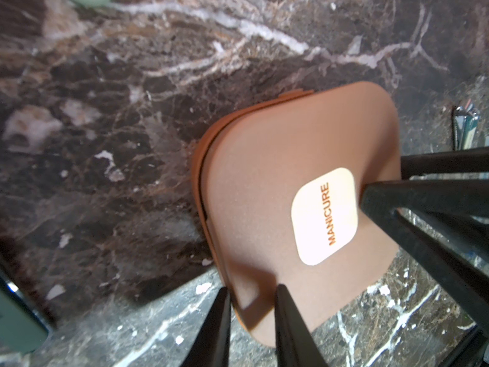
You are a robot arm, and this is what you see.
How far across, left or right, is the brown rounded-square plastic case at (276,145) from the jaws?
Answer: 1 cm to the right
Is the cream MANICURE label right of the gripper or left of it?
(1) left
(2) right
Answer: (2)
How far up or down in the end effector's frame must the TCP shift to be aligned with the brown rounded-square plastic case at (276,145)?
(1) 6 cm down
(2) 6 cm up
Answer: (2)
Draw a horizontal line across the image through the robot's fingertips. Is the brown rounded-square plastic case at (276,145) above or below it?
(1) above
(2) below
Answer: (1)
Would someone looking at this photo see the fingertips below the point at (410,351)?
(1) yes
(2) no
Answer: (2)
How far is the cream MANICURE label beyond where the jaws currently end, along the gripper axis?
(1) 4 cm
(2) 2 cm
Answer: (2)
